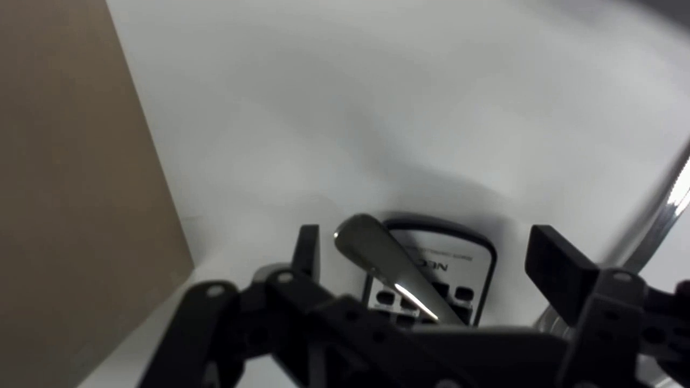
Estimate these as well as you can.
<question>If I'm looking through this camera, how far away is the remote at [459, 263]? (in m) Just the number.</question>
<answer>0.167</answer>
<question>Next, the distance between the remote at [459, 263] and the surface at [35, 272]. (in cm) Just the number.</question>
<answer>14.7</answer>
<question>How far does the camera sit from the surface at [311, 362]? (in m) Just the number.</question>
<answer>0.098</answer>
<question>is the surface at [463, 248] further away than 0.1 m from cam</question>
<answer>yes</answer>
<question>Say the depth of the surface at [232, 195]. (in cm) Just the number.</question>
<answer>18.5</answer>
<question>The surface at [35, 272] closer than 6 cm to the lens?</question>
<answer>no</answer>
